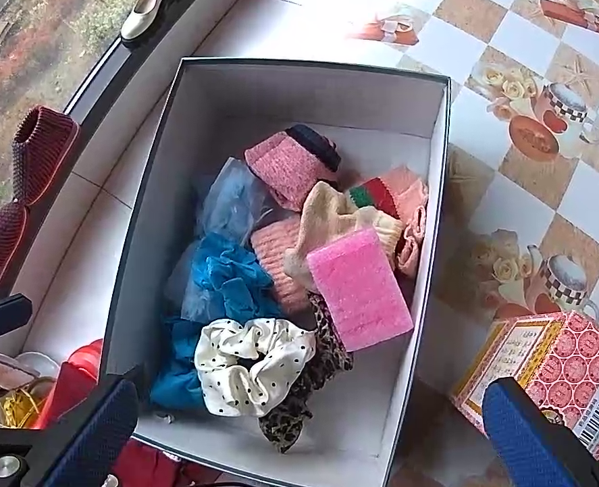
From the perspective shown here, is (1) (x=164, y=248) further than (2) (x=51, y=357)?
No

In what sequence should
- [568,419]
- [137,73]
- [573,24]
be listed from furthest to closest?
1. [137,73]
2. [573,24]
3. [568,419]

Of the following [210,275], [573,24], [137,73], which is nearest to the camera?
[210,275]

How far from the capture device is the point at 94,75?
0.918m

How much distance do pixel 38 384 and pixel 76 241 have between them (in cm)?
40.7

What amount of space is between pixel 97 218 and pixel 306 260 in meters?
0.965

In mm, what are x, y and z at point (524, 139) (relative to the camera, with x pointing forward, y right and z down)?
(334, 205, -97)

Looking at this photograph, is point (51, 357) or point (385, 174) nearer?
point (385, 174)

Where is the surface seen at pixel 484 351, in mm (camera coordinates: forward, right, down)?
(275, 135, 78)

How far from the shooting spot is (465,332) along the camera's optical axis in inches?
12.39

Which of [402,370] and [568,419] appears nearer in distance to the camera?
[568,419]

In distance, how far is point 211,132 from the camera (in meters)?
0.369

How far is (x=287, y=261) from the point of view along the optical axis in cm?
28.5

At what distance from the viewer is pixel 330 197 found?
0.941 ft

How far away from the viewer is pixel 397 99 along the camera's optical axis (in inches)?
11.77

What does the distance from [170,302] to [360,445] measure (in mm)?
191

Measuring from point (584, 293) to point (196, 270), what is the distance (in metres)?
0.321

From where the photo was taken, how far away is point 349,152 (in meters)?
0.358

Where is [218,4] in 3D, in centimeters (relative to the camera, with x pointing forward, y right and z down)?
(105.3, -23.7, -69.5)

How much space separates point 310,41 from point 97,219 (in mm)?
748

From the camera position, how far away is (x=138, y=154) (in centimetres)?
105.5

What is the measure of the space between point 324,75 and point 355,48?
0.411 ft

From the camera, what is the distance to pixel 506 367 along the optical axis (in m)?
0.210
